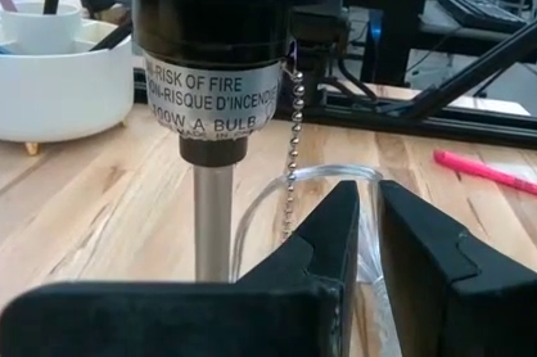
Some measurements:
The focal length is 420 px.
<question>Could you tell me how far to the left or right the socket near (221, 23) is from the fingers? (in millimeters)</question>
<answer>Left 33 mm.</answer>
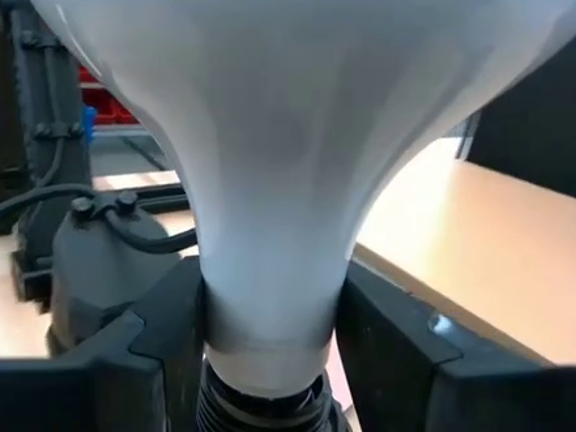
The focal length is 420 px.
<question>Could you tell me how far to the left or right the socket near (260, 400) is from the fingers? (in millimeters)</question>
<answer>Left 3 mm.</answer>
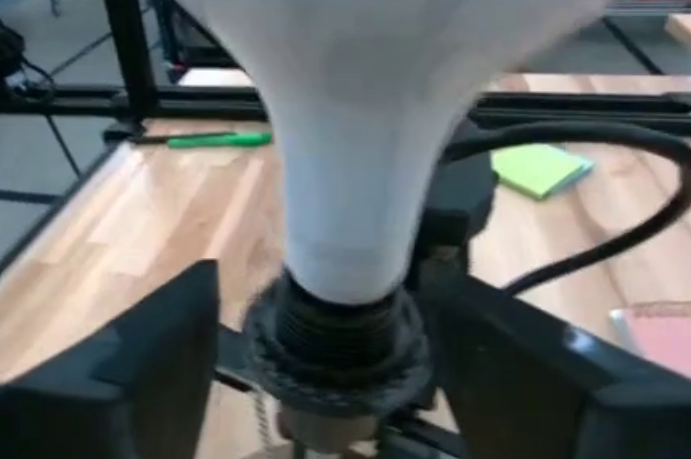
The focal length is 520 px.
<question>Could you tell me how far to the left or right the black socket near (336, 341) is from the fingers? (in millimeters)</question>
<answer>Right 7 mm.</answer>
